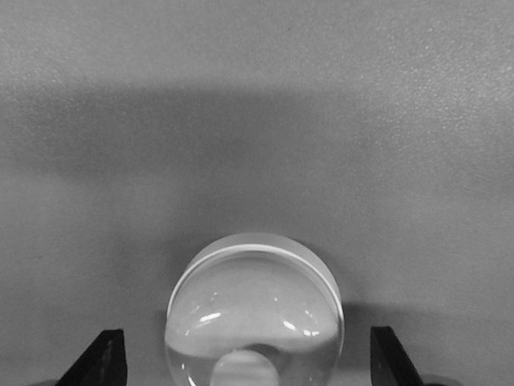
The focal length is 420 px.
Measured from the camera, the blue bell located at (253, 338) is 0.12 m away.
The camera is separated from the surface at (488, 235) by 0.15 m.
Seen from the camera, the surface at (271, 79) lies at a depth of 0.14 m.
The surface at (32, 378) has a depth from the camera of 0.17 m.
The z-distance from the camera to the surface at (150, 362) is 0.17 m.
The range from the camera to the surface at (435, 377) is 0.16 m.
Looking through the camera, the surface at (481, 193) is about 0.14 m away.
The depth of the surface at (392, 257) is 0.15 m.
